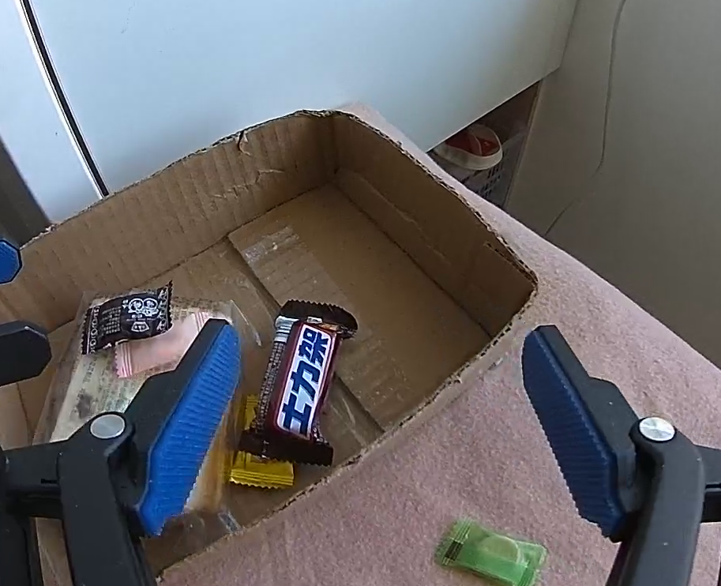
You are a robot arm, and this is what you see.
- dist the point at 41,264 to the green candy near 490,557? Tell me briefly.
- Straight line: 26.2 cm.
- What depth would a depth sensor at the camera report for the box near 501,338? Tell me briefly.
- The box near 501,338 sits about 18.7 cm away.
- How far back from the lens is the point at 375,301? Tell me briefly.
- The point at 375,301 sits about 26.6 cm away.
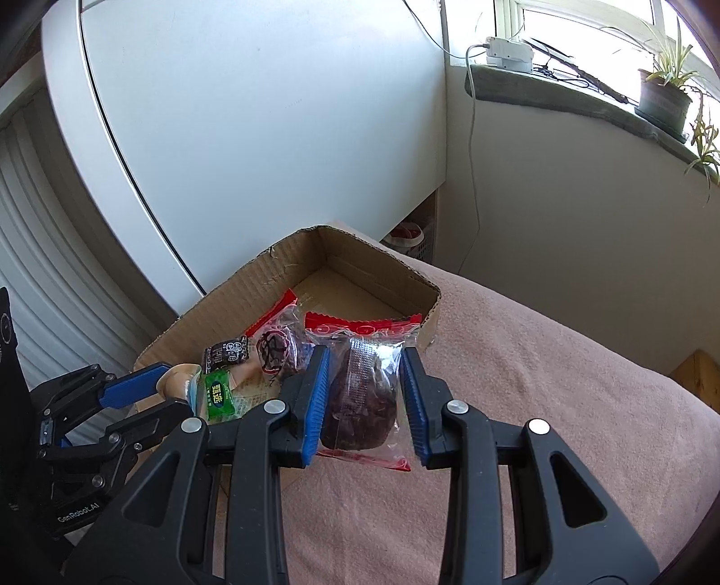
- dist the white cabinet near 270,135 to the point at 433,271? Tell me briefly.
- Straight line: 24.3 cm.
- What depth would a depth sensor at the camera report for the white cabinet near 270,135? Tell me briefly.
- The white cabinet near 270,135 sits about 27.2 cm away.
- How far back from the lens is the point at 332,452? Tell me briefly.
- The point at 332,452 sits about 9.9 cm away.
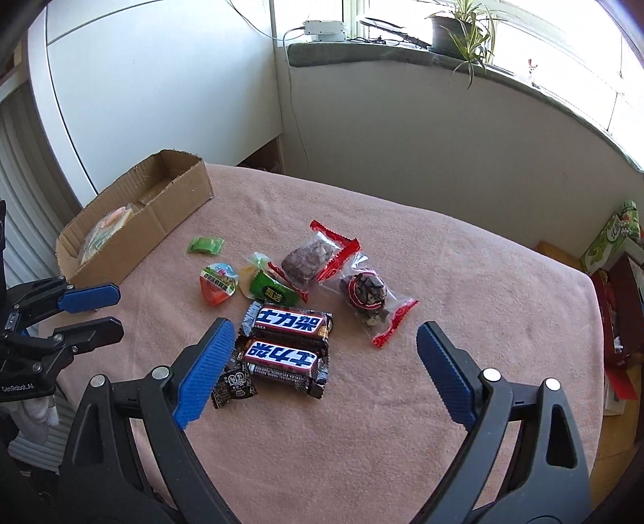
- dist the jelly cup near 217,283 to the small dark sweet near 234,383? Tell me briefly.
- Straight line: 10.0 cm.
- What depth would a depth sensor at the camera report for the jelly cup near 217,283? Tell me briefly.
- The jelly cup near 217,283 sits about 22.5 cm away.
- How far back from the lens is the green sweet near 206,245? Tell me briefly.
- The green sweet near 206,245 sits about 27.3 cm away.
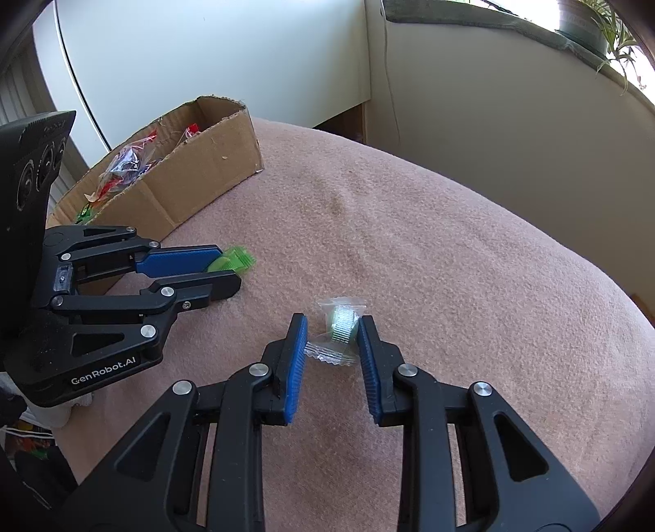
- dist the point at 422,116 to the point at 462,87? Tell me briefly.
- Straight line: 13.7 cm.
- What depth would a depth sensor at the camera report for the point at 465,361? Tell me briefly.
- The point at 465,361 sits about 10.8 cm away.
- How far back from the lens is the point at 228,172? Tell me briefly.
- The point at 228,172 sits about 19.5 cm away.
